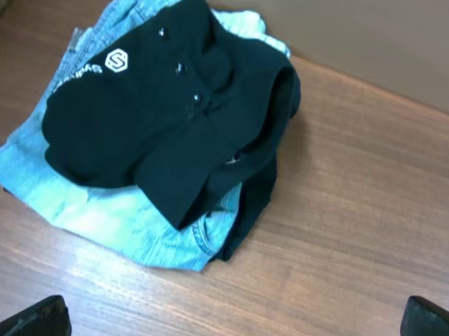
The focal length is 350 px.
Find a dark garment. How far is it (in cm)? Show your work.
Location: (166, 122)
Endpoints: (90, 70), (274, 151)
Apparent size = √((274 − 90)² + (151 − 70)²) = 201 px
Real size ≈ 20.3 cm
Distance = focal length × real size / apparent size = 350 × 20.3 / 201 = 35.3 cm
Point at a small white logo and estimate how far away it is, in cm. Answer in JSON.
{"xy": [116, 58], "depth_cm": 35.5}
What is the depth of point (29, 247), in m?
0.38
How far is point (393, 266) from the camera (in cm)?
41.0
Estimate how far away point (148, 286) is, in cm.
37.6
